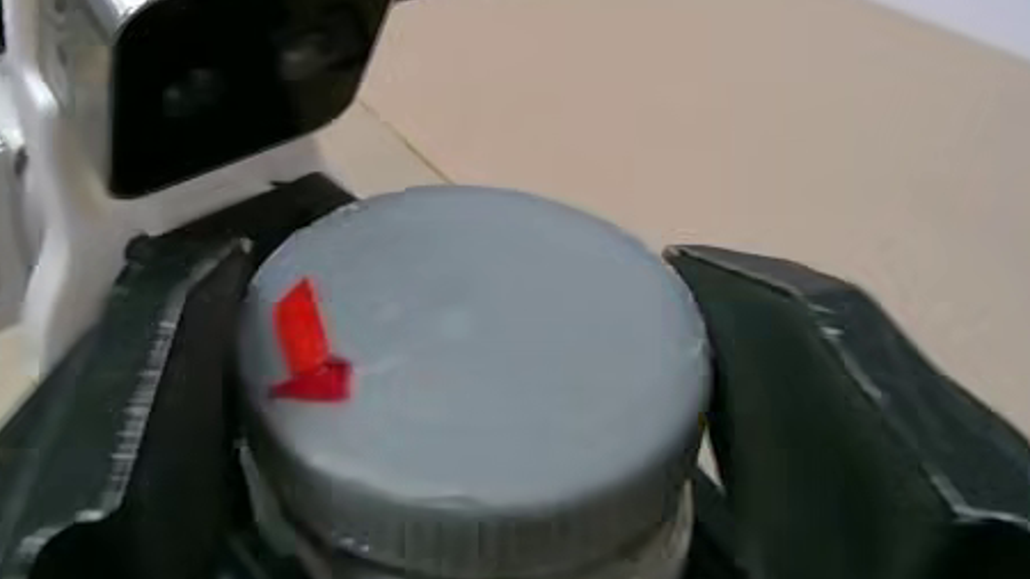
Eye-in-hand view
Input: would the grey ribbed lid at [477, 365] be more than 2.7cm across
Yes or no?
Output: yes
